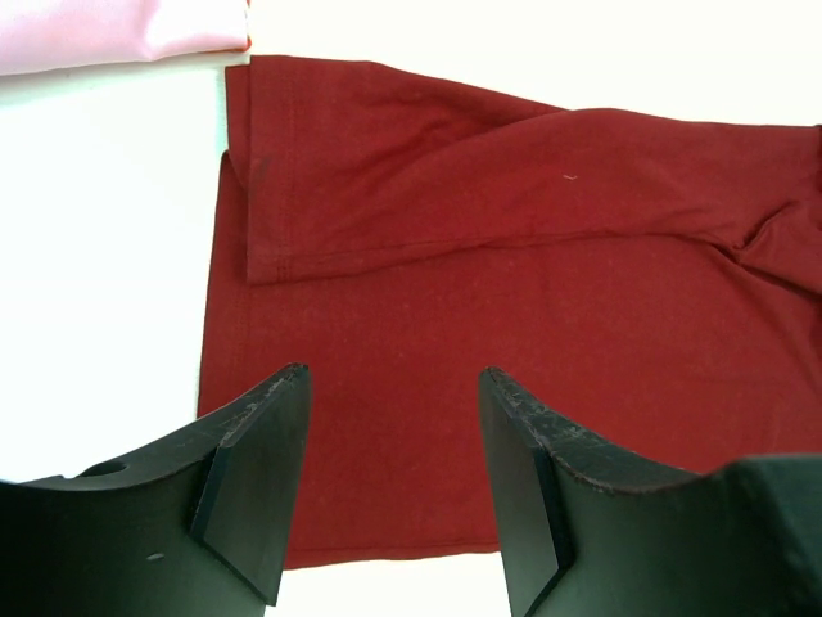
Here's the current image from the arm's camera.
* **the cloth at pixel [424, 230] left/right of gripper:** right
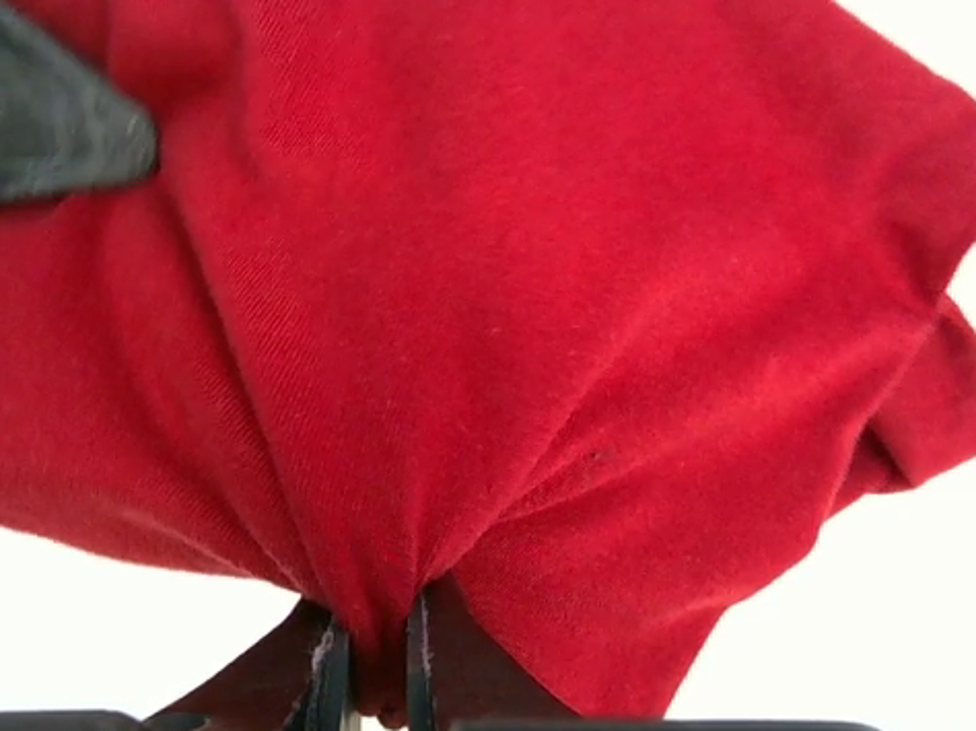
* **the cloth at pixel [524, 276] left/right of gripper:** right
